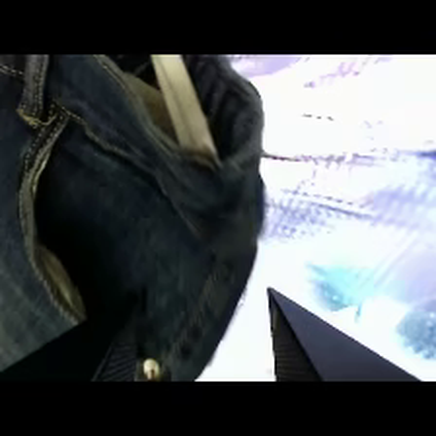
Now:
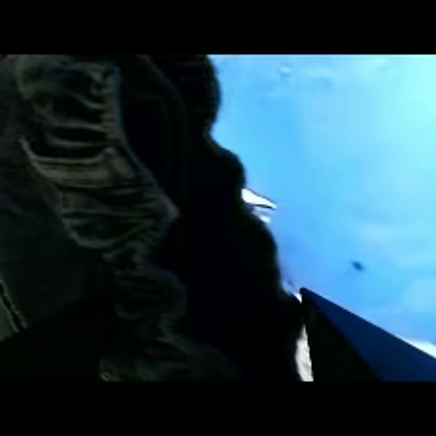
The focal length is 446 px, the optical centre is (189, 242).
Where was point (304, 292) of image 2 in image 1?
on the gripper
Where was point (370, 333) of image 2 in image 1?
on the gripper
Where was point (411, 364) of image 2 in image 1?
on the gripper
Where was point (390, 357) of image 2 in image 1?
on the gripper
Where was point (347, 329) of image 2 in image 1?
on the gripper
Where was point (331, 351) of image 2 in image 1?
on the gripper
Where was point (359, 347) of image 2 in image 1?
on the gripper
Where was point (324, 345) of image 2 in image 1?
on the gripper
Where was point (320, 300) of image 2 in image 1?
on the gripper
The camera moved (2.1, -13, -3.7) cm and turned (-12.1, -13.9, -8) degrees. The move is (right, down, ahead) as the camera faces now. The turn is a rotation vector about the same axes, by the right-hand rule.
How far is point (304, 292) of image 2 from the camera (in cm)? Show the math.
Match in image 1: it moves with the camera, so can't triangulate
Depth ≈ 16.1 cm
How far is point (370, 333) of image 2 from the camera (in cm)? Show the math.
Match in image 1: it moves with the camera, so can't triangulate
Depth ≈ 12.5 cm
